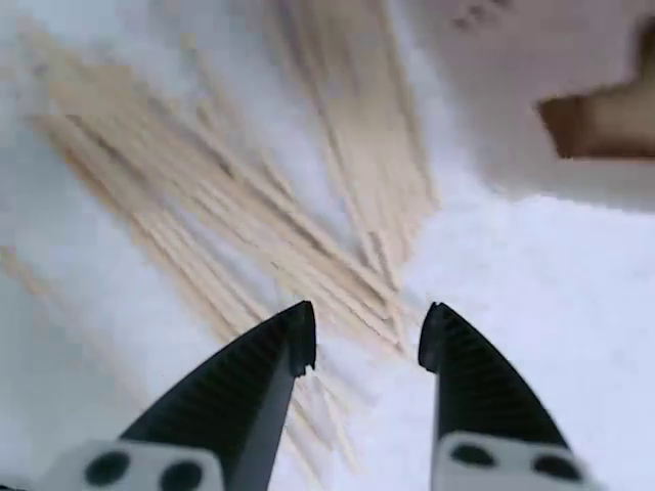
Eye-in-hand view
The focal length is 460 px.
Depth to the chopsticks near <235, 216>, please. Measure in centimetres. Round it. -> Approximately 21 centimetres
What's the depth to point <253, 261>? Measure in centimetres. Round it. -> Approximately 21 centimetres
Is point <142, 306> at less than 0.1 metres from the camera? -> No
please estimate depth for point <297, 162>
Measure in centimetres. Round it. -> Approximately 22 centimetres
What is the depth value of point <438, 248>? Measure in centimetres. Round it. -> Approximately 23 centimetres
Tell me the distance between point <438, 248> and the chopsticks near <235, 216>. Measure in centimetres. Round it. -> Approximately 10 centimetres
